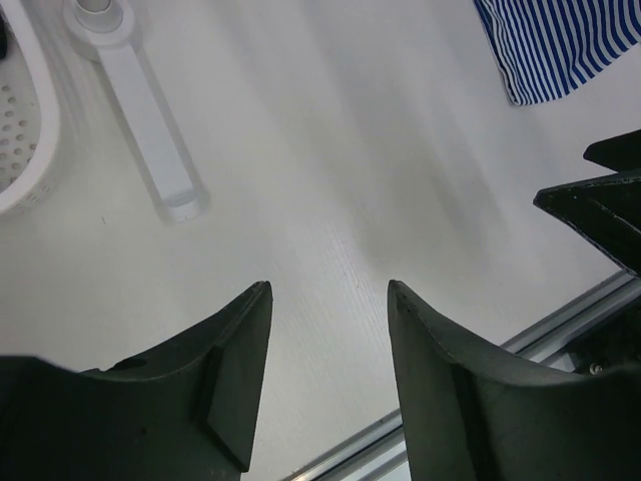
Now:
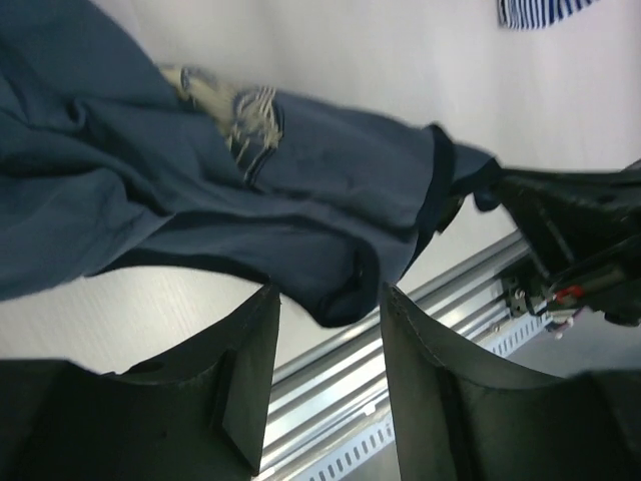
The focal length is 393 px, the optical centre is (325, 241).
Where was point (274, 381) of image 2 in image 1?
[317, 473]
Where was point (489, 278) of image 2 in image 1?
[552, 353]
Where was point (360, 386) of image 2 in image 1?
out of view
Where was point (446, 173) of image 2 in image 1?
moved
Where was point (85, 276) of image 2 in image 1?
hidden
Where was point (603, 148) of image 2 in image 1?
out of view
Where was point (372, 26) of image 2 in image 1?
[379, 127]
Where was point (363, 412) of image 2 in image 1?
out of view
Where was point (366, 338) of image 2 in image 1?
hidden
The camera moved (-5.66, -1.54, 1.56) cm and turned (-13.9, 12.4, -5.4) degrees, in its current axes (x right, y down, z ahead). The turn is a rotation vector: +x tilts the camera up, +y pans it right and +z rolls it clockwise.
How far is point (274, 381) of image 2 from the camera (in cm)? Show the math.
Same point in image 1: (317, 473)
Lens distortion: small
With the camera's turn undone = (317, 473) rotated by (13.9, -12.4, 5.4) degrees = (219, 358)
Disparity in x = 219 - 274 = -55 px
Pixels from centre = 219 - 325 = -106 px
Depth = (focal length × move right - pixels from centre × move ahead) / disparity = (393 × (-5.66) - (-106) × 1.56) / (-55) = (-2224.38 - (-165.36)) / (-55) = -2059.02 / (-55) = 37.4 cm
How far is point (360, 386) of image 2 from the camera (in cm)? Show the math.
Same point in image 1: out of view, so can't triangulate
Depth by eye ≈ 41.8 cm
